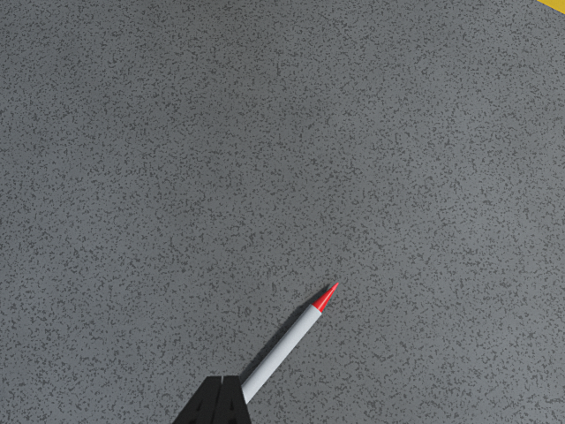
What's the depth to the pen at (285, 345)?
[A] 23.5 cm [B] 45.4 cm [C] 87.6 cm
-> [A] 23.5 cm
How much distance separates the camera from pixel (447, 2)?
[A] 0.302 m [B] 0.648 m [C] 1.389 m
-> [A] 0.302 m
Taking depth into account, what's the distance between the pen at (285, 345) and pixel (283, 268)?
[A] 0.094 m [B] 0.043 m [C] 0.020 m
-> [B] 0.043 m
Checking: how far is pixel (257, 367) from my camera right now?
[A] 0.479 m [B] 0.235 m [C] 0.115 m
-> [B] 0.235 m
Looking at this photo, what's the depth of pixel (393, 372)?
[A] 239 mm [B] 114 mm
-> [A] 239 mm
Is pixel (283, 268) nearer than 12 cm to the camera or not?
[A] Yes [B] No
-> [B] No
